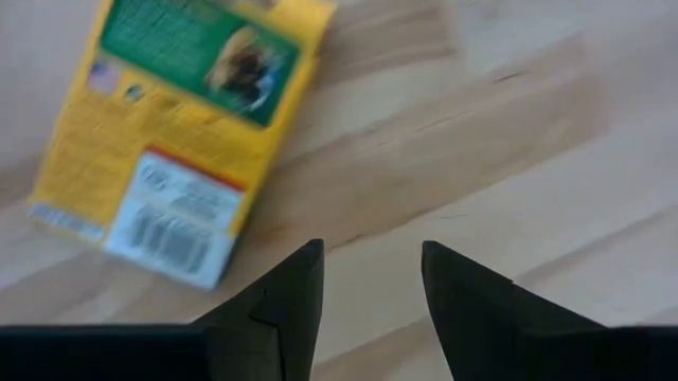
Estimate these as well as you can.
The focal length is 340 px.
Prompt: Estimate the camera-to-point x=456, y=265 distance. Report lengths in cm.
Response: 8.5 cm

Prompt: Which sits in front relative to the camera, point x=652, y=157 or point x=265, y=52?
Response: point x=265, y=52

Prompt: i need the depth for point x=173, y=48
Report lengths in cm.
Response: 11.6 cm

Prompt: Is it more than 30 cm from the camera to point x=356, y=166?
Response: no

